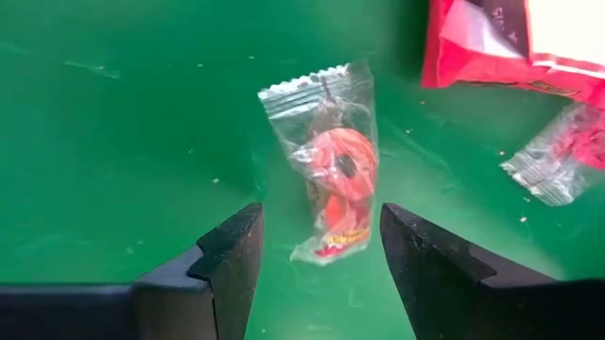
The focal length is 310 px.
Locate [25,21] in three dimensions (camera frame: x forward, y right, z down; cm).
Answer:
(8.5, -7.6, -4.1)

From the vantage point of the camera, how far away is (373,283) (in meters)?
0.15

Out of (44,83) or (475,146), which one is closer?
(44,83)

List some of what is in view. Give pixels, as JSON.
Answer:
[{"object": "clear-wrapped orange-red candy", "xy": [331, 175]}]

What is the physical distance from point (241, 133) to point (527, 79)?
9.2 cm

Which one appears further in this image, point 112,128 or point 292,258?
point 292,258

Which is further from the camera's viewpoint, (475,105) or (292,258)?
(292,258)

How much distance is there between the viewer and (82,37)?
0.09 meters

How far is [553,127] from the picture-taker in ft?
0.38

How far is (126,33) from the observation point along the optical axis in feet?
0.29

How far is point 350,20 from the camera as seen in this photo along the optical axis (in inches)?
3.73

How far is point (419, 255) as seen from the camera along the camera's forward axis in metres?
0.08

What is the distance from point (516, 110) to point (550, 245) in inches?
3.19

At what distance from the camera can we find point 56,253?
4.65 inches

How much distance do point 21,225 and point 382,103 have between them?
138 millimetres

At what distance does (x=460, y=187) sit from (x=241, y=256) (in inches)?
3.83

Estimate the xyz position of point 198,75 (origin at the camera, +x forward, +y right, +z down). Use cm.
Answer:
(9.6, -3.2, -2.9)

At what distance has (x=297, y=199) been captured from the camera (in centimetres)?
12.1
